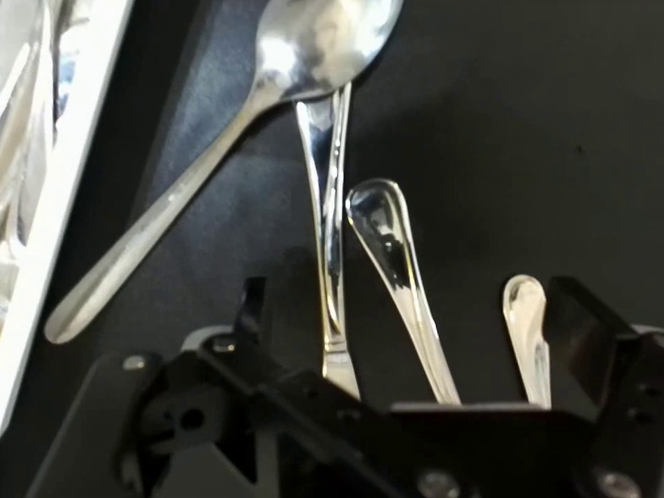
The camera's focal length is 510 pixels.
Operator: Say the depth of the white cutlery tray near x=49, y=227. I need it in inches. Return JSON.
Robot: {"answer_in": 6.4}
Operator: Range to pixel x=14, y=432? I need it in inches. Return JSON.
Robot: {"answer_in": 8.6}
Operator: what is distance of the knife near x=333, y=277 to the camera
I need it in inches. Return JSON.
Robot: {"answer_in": 8.2}
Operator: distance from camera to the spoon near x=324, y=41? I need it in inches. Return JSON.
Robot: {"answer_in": 7.6}
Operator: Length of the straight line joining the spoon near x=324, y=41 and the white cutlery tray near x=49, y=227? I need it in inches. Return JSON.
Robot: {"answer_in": 4.7}
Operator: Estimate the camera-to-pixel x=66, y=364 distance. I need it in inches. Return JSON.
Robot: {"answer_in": 8.4}
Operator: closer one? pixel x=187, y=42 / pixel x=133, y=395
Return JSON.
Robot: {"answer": "pixel x=133, y=395"}
